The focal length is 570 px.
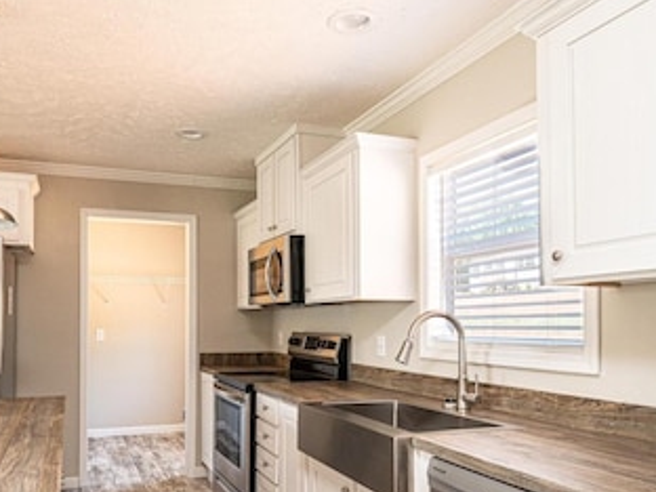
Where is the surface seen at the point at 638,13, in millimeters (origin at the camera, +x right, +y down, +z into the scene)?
(725, -539, 1529)

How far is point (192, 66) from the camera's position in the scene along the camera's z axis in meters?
2.68

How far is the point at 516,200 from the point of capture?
2345 mm

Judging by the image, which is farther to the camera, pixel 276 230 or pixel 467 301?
pixel 276 230

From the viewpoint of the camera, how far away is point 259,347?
4.66 metres

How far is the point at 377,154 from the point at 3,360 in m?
2.44

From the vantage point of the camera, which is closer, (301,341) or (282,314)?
(301,341)

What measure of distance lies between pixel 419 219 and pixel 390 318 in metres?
0.55

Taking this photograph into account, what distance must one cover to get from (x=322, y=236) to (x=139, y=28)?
1.35 m

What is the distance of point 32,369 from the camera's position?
3912 millimetres

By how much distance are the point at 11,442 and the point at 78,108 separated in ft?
7.05

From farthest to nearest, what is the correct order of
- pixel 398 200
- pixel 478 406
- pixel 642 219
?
pixel 398 200 > pixel 478 406 > pixel 642 219

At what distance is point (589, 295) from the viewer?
6.47 feet

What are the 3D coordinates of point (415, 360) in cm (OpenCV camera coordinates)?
(41, 57, 280)

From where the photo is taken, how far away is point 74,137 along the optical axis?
3.60 metres

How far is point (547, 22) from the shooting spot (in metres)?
1.77

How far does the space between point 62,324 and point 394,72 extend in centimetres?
294

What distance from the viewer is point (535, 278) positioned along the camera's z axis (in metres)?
2.22

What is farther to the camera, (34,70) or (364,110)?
(364,110)

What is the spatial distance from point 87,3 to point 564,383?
2.18 metres

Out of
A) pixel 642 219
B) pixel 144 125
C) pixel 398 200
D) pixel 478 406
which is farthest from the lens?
pixel 144 125

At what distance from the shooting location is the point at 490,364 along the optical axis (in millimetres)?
2364

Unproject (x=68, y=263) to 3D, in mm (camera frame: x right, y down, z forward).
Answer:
(-1962, 142, 4133)
